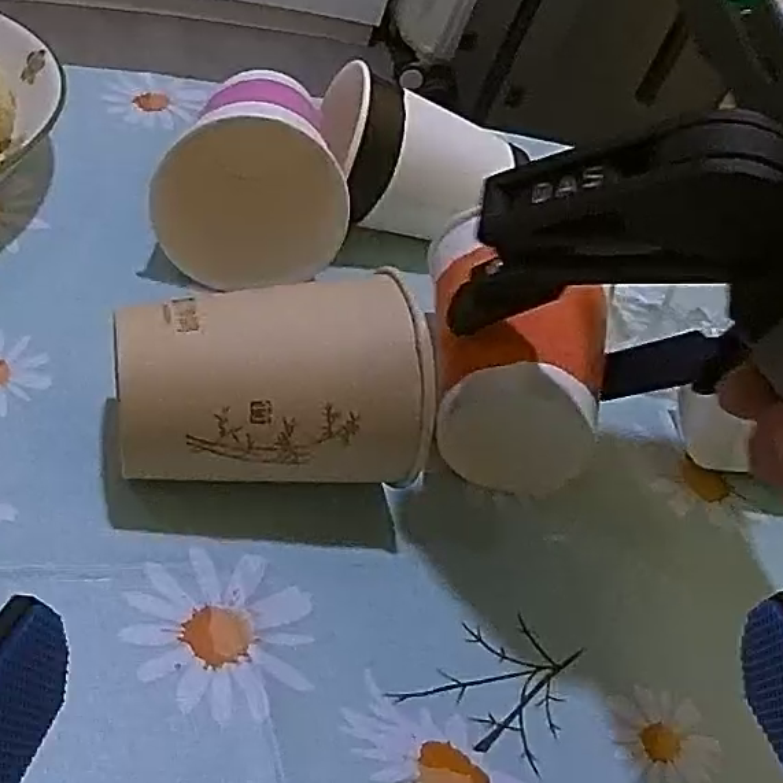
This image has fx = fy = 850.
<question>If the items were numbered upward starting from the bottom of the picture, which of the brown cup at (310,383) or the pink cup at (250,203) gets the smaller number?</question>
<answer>the brown cup</answer>
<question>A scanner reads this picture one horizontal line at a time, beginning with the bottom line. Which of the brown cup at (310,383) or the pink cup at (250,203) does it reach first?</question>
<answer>the brown cup</answer>
